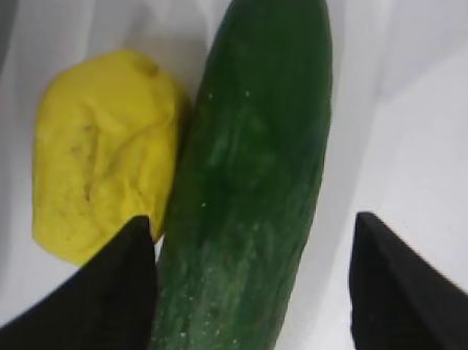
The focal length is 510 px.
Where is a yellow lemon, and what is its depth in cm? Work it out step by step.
Location: (113, 111)
Opposite edges: (34, 143), (173, 172)
Span in the image = √((173 - 34)² + (172 - 143)²) = 142 px
Actual span ≈ 5.0 cm
Depth = focal length × actual span / span in the image = 510 × 5.0 / 142 = 18.0 cm
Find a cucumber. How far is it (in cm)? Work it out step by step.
Location: (249, 171)
Opposite edges: (177, 175), (315, 207)
Span in the image = √((315 - 177)² + (207 - 175)²) = 142 px
Actual span ≈ 4.6 cm
Depth = focal length × actual span / span in the image = 510 × 4.6 / 142 = 16.5 cm
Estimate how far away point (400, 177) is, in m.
0.183
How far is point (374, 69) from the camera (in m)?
0.176
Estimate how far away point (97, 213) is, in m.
0.170
